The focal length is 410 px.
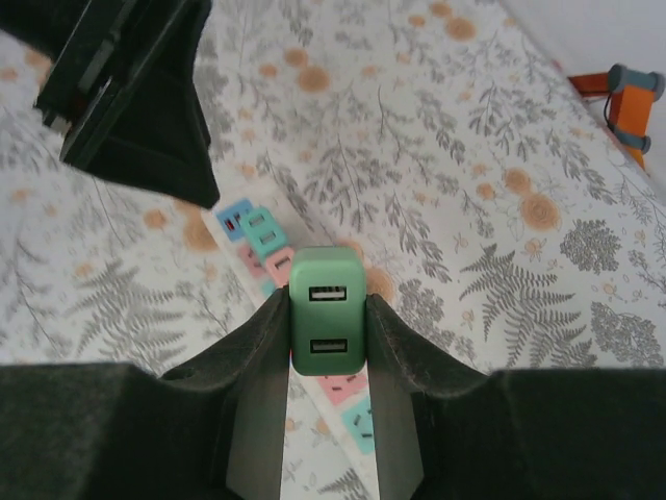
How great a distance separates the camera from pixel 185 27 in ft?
0.567

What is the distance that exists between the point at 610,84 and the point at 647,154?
9.1 centimetres

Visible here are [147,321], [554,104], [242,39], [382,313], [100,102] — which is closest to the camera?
[382,313]

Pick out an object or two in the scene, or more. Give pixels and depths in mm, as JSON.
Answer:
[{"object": "green two-port USB plug", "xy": [328, 306], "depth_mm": 137}, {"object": "strip", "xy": [350, 392], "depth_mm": 327}]

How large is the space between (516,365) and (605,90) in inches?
13.72

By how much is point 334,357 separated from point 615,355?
350 millimetres

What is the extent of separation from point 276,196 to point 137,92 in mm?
209

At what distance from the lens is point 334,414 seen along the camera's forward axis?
0.321m

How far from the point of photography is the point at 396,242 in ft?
1.341

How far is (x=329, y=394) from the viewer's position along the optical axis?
0.327 meters

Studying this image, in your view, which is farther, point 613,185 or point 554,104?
point 554,104

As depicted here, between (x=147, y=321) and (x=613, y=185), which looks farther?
(x=613, y=185)

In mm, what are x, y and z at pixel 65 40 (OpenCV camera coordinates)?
(-122, -94, 183)

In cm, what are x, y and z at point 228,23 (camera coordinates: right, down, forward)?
(-13.6, -28.6, 51.6)

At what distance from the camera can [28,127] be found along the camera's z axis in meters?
0.453

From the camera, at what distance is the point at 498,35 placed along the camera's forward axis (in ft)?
1.689

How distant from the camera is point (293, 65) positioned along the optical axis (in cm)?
49.2

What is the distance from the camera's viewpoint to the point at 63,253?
0.399 m
